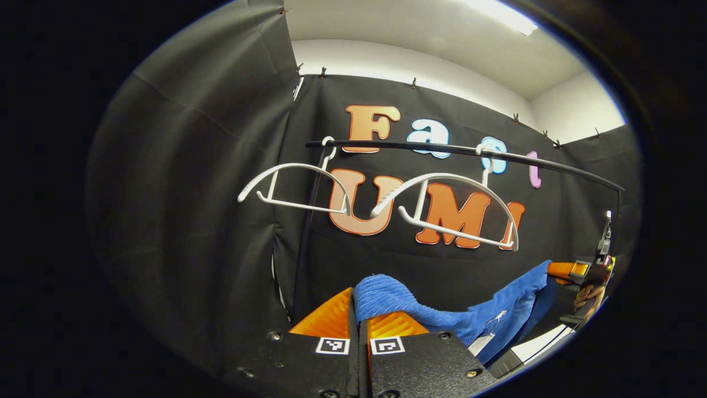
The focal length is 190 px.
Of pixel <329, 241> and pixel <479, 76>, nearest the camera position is pixel <329, 241>.
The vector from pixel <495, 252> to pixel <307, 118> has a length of 49.0 inches.
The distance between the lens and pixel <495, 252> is 27.7 inches.
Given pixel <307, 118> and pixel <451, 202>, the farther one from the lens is pixel <307, 118>.
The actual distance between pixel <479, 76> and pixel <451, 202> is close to 66.3 inches.
